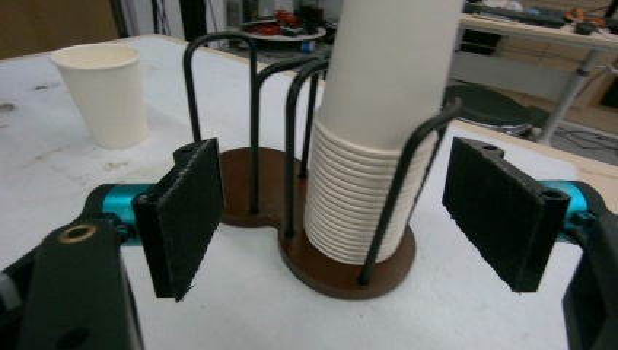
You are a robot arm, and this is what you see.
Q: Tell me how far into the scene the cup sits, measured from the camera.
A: 29.0 centimetres
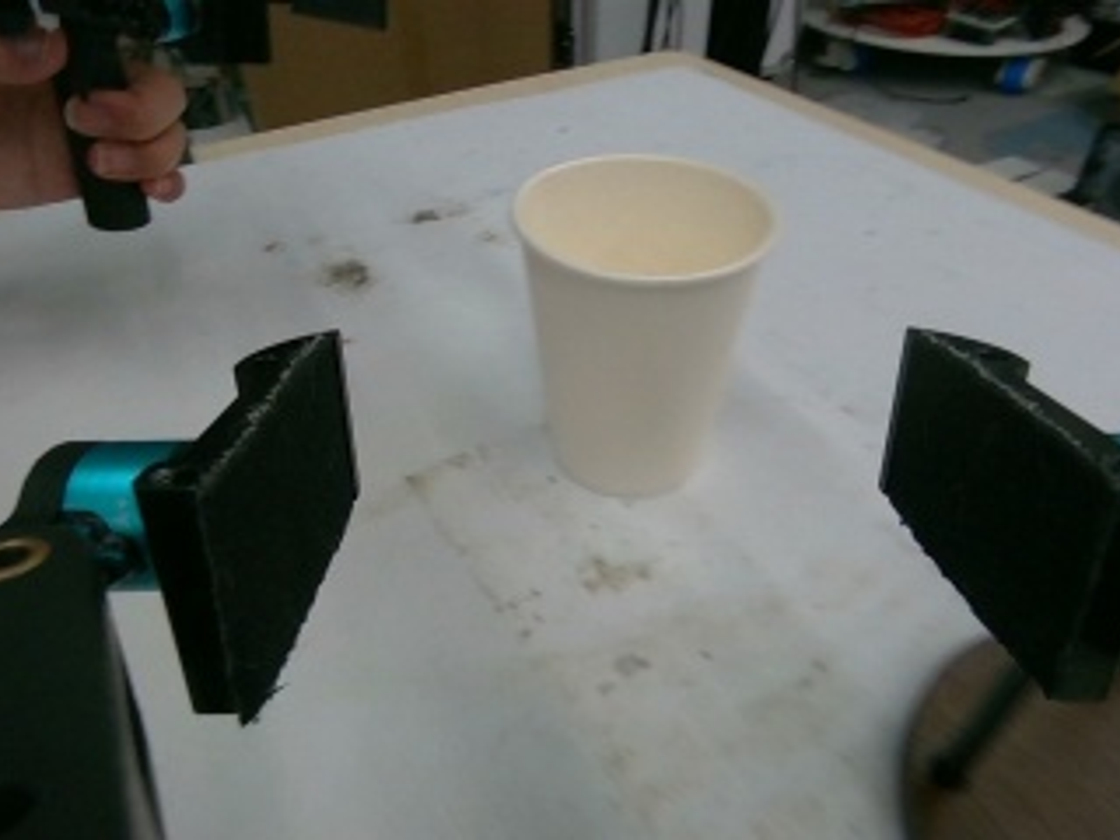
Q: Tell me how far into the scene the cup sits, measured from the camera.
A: 24.5 centimetres
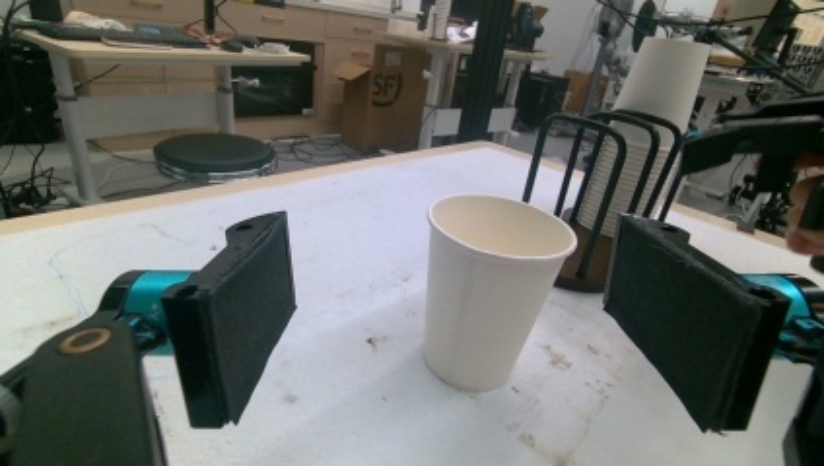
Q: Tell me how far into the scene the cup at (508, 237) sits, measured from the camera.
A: 24.0 centimetres
